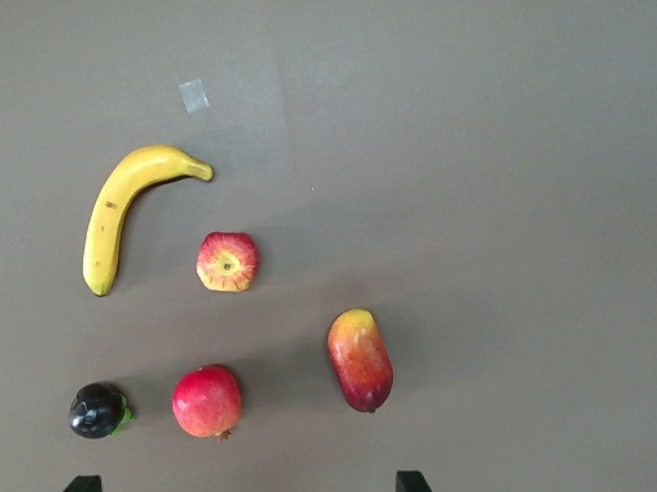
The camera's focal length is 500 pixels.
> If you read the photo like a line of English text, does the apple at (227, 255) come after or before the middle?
Before.
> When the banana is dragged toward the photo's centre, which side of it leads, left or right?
Right.
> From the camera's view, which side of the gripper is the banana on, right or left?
Left.
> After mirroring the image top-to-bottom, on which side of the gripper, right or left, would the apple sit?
Left.
